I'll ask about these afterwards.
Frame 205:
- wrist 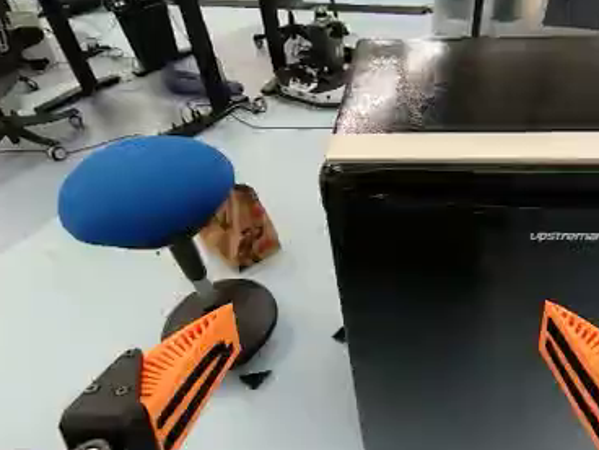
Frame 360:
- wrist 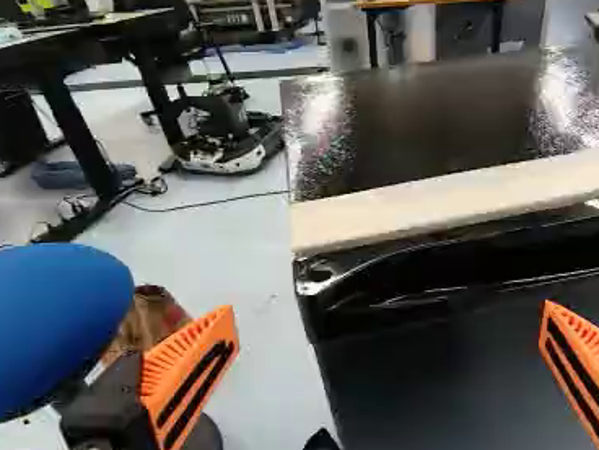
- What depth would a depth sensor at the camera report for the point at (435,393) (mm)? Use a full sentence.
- The point at (435,393) has a depth from the camera of 226 millimetres.
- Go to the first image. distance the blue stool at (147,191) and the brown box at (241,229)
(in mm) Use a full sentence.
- The distance from the blue stool at (147,191) to the brown box at (241,229) is 570 millimetres.
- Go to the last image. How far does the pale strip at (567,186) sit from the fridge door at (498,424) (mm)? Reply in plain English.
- Straight-line distance, the fridge door at (498,424) to the pale strip at (567,186): 175 millimetres.
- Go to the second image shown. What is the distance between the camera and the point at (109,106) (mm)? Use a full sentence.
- In camera coordinates, the point at (109,106) has a depth of 3886 millimetres.
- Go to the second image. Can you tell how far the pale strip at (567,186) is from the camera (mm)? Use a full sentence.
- The depth of the pale strip at (567,186) is 210 millimetres.
